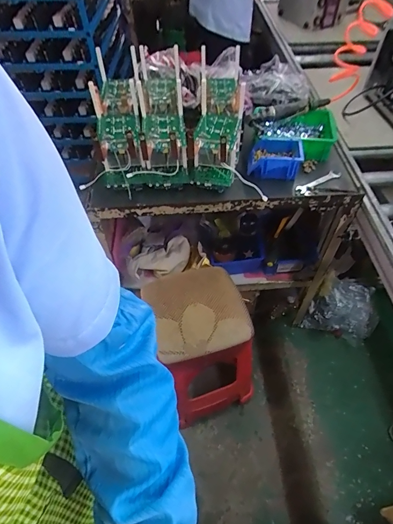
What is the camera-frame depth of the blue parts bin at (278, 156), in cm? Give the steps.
Edges: (248, 158), (303, 158)
True span across the view ~ 16.3 cm
Span in the image = 303 - 248 = 55 px
Focal length ~ 330 px
Depth = focal length * true span / span in the image = 330 * 16.3 / 55 = 97.8 cm
